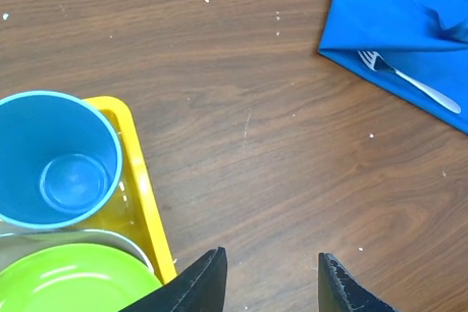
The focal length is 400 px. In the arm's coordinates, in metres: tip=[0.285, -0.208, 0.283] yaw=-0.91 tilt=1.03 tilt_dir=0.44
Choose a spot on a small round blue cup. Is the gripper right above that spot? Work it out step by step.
Small round blue cup: at (40, 155)
Spot straight below the gripper: (186, 256)
Offset right in the image ≈ -0.129 m
Offset up in the image ≈ 0.084 m
Image right, in the arm's axes = (cos(yaw), sin(yaw)) = (cos(-0.91), sin(-0.91)) = (0.614, -0.790)
Image up, in the arm's axes = (-sin(yaw), cos(yaw)) = (0.790, 0.614)
Move = offset right * image right + offset up * image up = -0.129 * (0.614, -0.790) + 0.084 * (0.790, 0.614) = (-0.013, 0.153) m
New position = tip + move = (0.285, -0.208) + (-0.013, 0.153) = (0.272, -0.055) m
Length of the move = sqrt((-0.013)^2 + 0.153^2) = 0.154 m
Lined up (within 0.02 m)? 0.154 >= 0.02, so no
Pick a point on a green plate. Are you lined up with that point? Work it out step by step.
Green plate: at (63, 288)
Spot straight below the gripper: (186, 256)
Offset right in the image ≈ -0.099 m
Offset up in the image ≈ -0.024 m
Image right, in the arm's axes = (cos(yaw), sin(yaw)) = (cos(-0.91), sin(-0.91)) = (0.614, -0.790)
Image up, in the arm's axes = (-sin(yaw), cos(yaw)) = (0.790, 0.614)
Move = offset right * image right + offset up * image up = -0.099 * (0.614, -0.790) + (-0.024) * (0.790, 0.614) = (-0.080, 0.063) m
New position = tip + move = (0.285, -0.208) + (-0.080, 0.063) = (0.205, -0.145) m
Length of the move = sqrt((-0.080)^2 + 0.063^2) = 0.102 m
Lined up (within 0.02 m)? 0.102 >= 0.02, so no
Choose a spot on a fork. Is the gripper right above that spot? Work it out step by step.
Fork: at (369, 57)
Spot straight below the gripper: (186, 256)
Offset right in the image ≈ 0.211 m
Offset up in the image ≈ 0.247 m
Image right, in the arm's axes = (cos(yaw), sin(yaw)) = (cos(-0.91), sin(-0.91)) = (0.614, -0.790)
Image up, in the arm's axes = (-sin(yaw), cos(yaw)) = (0.790, 0.614)
Move = offset right * image right + offset up * image up = 0.211 * (0.614, -0.790) + 0.247 * (0.790, 0.614) = (0.325, -0.015) m
New position = tip + move = (0.285, -0.208) + (0.325, -0.015) = (0.610, -0.223) m
Length of the move = sqrt(0.325^2 + (-0.015)^2) = 0.325 m
Lined up (within 0.02 m)? 0.325 >= 0.02, so no
